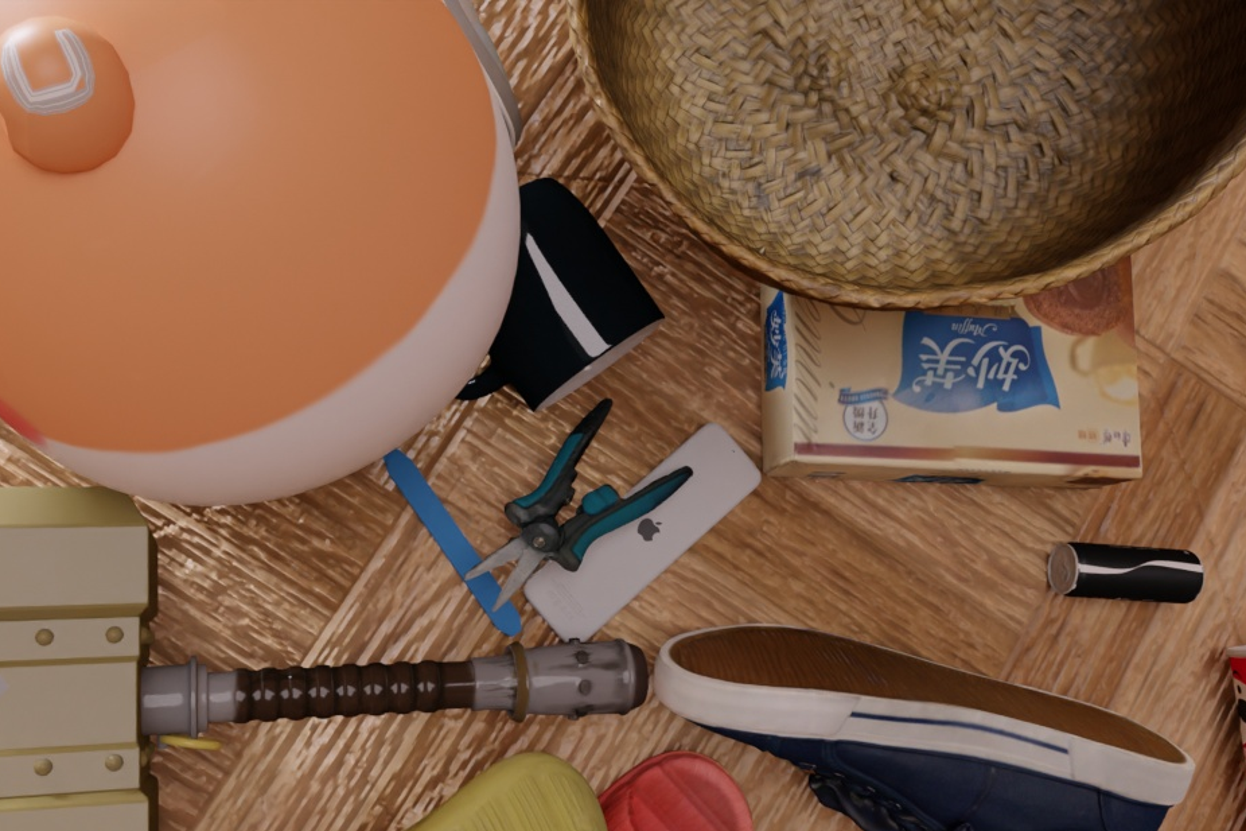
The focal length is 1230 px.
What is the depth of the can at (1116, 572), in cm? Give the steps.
Edge pixels: (1046, 567), (1204, 578)
True size across the view ≈ 9.1 cm
Size in the image = √((1204 - 1046)² + (578 - 567)²) = 158 px
Distance from the camera = focal length × true size / size in the image = 1230 × 9.1 / 158 = 70.8 cm
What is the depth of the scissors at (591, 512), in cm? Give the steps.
Edge pixels: (610, 410), (465, 575)
True size across the view ≈ 11.5 cm
Size in the image = √((610 - 465)² + (575 - 410)²) = 220 px
Distance from the camera = focal length × true size / size in the image = 1230 × 11.5 / 220 = 64.3 cm
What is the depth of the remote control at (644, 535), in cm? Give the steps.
Edge pixels: (545, 620), (741, 448)
True size across the view ≈ 14.3 cm
Size in the image = √((741 - 545)² + (620 - 448)²) = 261 px
Distance from the camera = focal length × true size / size in the image = 1230 × 14.3 / 261 = 67.4 cm
